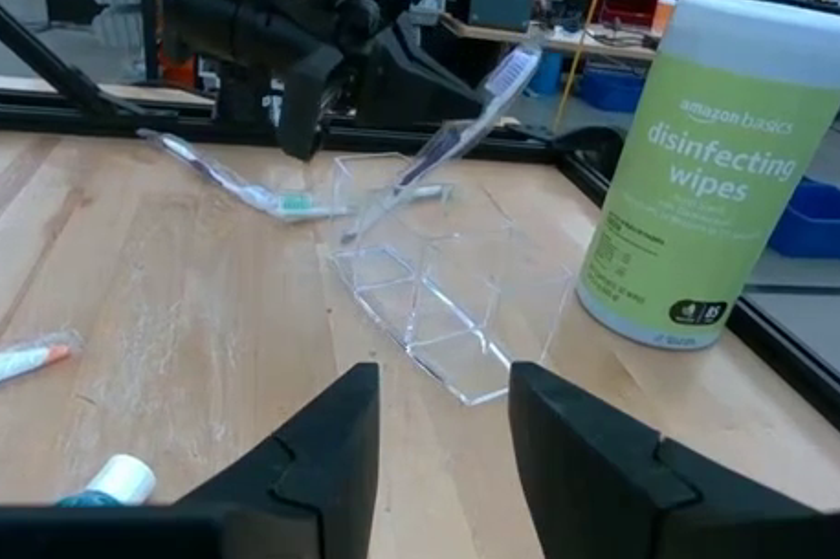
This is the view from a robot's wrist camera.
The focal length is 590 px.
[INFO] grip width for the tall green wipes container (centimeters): 10
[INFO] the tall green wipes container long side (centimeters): 21
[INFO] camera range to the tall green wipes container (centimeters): 31
